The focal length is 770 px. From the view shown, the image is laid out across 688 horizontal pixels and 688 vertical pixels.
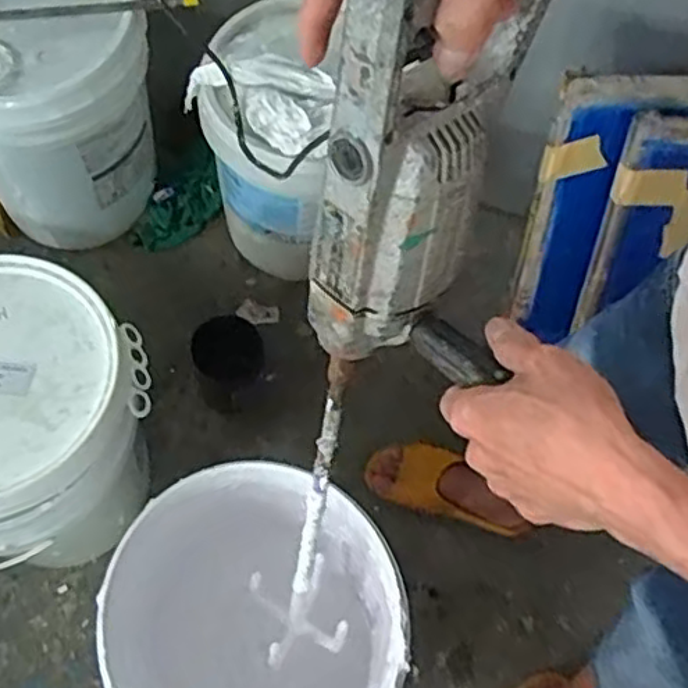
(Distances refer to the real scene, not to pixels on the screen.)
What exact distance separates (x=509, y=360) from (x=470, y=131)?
0.422 ft

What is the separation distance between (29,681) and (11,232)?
74.7 cm

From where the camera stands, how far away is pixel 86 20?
1015 millimetres

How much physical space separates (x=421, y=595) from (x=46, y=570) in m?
0.550

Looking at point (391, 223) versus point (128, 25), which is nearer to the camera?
point (391, 223)

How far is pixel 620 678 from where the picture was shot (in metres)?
0.713

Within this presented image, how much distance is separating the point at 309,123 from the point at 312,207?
6.38 inches

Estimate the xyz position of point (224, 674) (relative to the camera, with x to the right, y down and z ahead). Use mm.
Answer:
(-152, 403, 974)

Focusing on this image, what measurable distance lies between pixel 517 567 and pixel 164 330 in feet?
2.192

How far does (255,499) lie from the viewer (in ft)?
3.548

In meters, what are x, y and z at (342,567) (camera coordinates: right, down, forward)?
(-0.008, 0.293, 1.061)

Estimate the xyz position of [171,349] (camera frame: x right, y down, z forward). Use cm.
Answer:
(-29.8, 0.7, 129.9)

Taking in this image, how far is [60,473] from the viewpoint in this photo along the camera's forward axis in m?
0.771

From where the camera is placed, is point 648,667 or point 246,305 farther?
point 246,305

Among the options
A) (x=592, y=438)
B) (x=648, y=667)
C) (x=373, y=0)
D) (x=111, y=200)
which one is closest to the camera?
(x=373, y=0)

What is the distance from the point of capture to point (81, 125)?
3.419 ft

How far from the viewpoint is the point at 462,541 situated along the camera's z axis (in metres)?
1.191

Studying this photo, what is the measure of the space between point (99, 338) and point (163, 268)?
528mm

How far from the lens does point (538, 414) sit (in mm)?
394

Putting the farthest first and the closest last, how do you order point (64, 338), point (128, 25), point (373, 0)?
point (128, 25)
point (64, 338)
point (373, 0)

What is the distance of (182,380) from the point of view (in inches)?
49.74

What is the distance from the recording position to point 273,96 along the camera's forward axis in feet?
3.202
